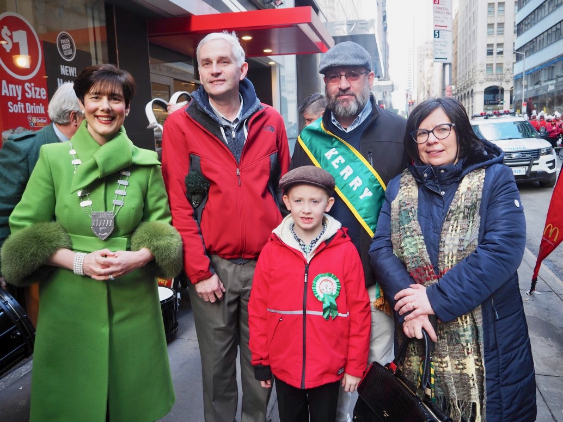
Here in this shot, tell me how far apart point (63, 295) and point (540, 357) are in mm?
3872

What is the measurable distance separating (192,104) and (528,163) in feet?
36.2

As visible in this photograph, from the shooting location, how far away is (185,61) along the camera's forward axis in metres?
8.91

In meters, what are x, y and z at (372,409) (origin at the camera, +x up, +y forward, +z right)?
(-0.87, 1.86, 0.40)

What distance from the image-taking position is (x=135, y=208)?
220 centimetres

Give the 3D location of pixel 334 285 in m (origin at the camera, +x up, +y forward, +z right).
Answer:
(-0.37, 2.11, 0.26)

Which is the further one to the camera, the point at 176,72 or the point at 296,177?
the point at 176,72

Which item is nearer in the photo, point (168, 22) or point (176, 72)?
point (168, 22)

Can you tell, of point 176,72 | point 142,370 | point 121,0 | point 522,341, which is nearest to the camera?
point 522,341

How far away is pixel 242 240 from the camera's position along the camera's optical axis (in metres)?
2.41

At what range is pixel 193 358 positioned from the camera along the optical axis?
391 cm

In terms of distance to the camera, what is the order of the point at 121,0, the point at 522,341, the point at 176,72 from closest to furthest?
the point at 522,341 < the point at 121,0 < the point at 176,72

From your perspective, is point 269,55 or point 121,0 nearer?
point 121,0

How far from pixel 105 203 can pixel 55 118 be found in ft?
4.71

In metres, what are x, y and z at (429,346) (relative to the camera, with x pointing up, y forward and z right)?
(-0.61, 1.91, 0.67)

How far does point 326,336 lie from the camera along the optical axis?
6.83 feet

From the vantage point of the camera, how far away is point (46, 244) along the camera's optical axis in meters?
2.01

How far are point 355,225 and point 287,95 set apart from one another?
490 inches

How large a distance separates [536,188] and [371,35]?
906cm

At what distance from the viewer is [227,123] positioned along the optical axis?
2.47 metres

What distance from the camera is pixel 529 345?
79.4 inches

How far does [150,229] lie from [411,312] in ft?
4.43

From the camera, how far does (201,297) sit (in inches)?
97.3
